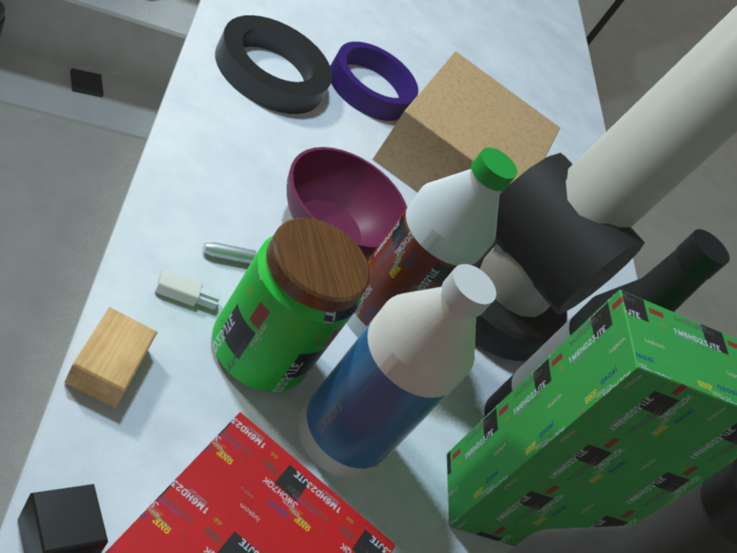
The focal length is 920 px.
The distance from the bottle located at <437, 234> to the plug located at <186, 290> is 7.3 in.
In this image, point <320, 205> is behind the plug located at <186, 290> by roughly 5.7 in.
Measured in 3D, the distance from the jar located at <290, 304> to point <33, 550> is 8.1 in.
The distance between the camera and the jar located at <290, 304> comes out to 23.2 in.
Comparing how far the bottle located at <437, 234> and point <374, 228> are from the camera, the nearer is the bottle located at <437, 234>.
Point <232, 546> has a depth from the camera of 21.5 in.
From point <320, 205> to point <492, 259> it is 6.2 in.
